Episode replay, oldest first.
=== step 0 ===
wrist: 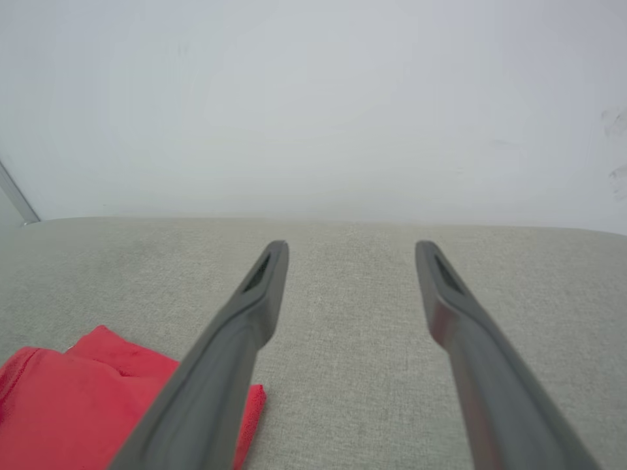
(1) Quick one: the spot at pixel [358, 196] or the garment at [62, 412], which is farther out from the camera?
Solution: The spot at pixel [358, 196]
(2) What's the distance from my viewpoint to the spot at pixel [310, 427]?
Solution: Approx. 23 centimeters
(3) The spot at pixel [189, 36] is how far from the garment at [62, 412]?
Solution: Approx. 57 centimeters
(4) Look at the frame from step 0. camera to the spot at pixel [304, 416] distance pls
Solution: Approx. 24 centimeters
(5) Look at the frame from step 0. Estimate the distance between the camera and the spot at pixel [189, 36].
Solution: Approx. 57 centimeters
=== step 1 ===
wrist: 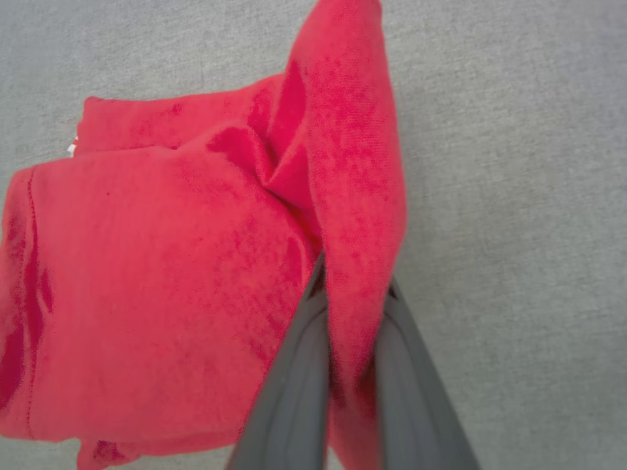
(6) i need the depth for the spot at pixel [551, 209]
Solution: Approx. 14 centimeters
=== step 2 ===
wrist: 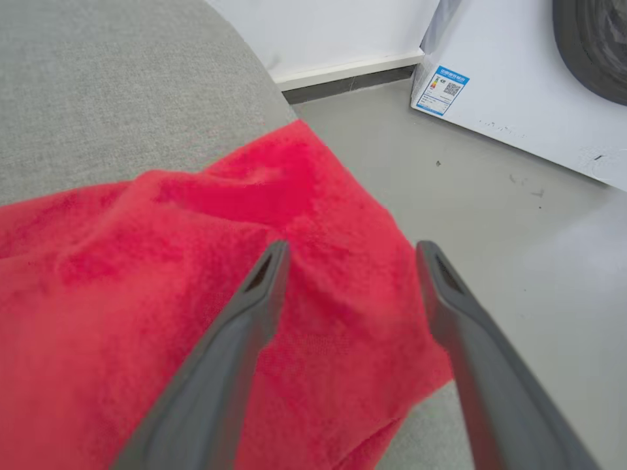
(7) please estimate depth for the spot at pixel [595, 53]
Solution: Approx. 44 centimeters
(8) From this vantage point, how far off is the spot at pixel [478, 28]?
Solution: Approx. 51 centimeters
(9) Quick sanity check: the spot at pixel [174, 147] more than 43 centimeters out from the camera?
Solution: No
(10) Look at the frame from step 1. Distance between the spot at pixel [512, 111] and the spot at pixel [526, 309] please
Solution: Approx. 10 centimeters
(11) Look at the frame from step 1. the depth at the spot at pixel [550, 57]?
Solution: Approx. 14 centimeters
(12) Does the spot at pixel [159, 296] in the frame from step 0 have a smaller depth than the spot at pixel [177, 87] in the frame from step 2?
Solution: No
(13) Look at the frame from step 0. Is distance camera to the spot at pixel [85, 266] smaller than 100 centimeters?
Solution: Yes
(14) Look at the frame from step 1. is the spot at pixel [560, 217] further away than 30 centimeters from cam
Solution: No
